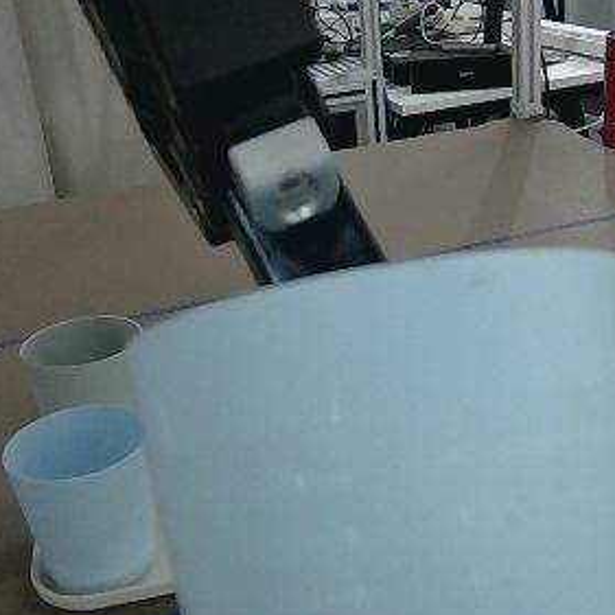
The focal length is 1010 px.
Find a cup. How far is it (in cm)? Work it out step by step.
Position in the image: (110, 554)
Edges: (60, 410), (118, 584)
Size in the image = √((118 - 60)² + (584 - 410)²) = 183 px
True size ≈ 10.1 cm
Depth = focal length · true size / size in the image = 1010 · 10.1 / 183 = 55.7 cm
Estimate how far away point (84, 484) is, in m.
0.512
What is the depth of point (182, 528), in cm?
12.1
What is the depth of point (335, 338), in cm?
10.6
